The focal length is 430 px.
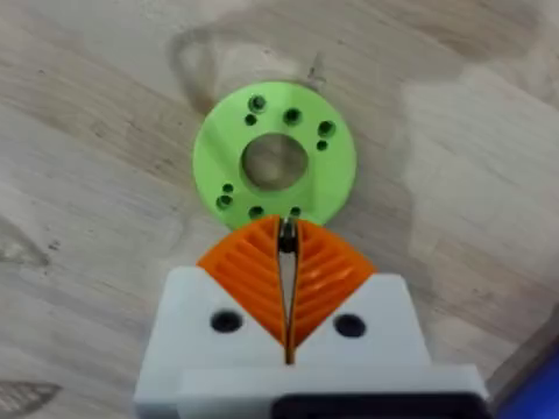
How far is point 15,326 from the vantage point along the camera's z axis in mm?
287

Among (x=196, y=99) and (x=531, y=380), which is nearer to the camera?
(x=196, y=99)

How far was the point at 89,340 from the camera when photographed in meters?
0.29

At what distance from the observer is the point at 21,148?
24.5cm

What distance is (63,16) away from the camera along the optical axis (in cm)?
22.2

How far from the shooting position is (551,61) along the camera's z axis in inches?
9.22

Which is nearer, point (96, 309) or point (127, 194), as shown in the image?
point (127, 194)

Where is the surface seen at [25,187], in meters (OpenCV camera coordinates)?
(-0.152, -0.013, 0.253)

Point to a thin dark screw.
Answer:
[288, 233]

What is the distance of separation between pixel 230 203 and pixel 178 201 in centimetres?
3.6

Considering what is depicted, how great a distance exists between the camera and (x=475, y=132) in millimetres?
247

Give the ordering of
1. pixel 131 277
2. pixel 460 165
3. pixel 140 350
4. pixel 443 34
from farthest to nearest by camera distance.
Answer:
1. pixel 140 350
2. pixel 131 277
3. pixel 460 165
4. pixel 443 34

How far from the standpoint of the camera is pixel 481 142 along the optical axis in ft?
0.82

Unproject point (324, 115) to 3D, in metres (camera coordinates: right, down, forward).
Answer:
(0.024, -0.050, 0.225)

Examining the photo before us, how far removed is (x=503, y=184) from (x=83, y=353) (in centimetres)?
29.8

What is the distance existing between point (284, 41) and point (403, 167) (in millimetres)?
100

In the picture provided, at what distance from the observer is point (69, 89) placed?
23.4 centimetres
